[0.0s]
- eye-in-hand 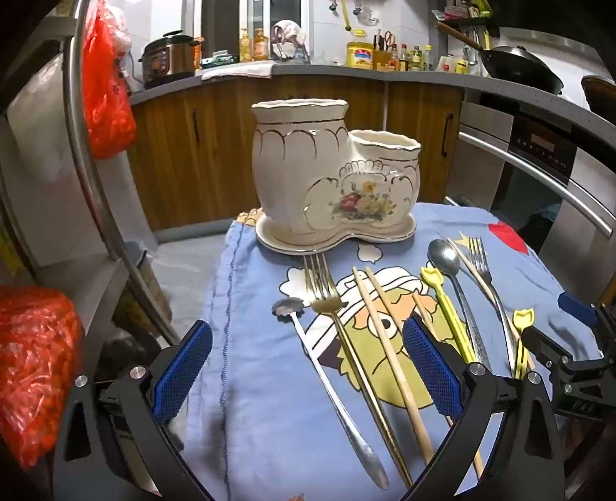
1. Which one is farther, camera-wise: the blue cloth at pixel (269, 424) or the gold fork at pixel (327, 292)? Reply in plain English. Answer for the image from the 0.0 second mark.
The gold fork is further.
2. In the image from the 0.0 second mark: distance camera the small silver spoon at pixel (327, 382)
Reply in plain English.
Estimated at 146 mm.
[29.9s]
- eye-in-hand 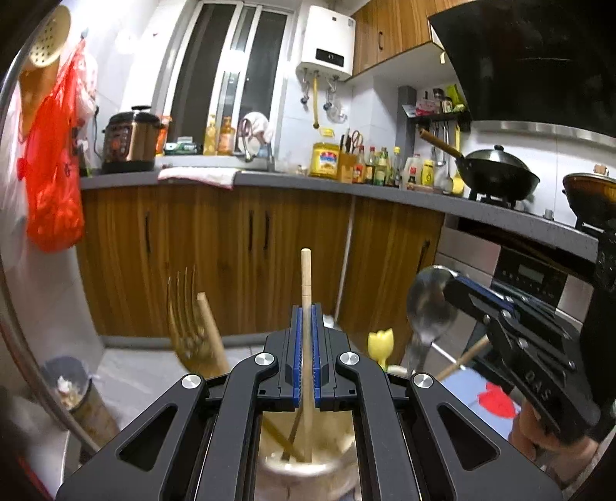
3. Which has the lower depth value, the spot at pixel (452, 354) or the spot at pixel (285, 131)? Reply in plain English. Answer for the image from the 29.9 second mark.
Closer: the spot at pixel (452, 354)
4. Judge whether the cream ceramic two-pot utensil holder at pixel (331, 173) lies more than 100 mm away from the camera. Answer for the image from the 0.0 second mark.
yes
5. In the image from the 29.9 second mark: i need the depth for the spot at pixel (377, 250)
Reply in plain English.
The camera is 870 mm from the spot at pixel (377, 250).
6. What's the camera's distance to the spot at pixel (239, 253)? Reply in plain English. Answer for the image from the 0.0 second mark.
About 241 mm.
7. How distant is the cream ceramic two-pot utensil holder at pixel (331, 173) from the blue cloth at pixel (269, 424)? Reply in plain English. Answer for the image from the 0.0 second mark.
Best guess: 189 mm.
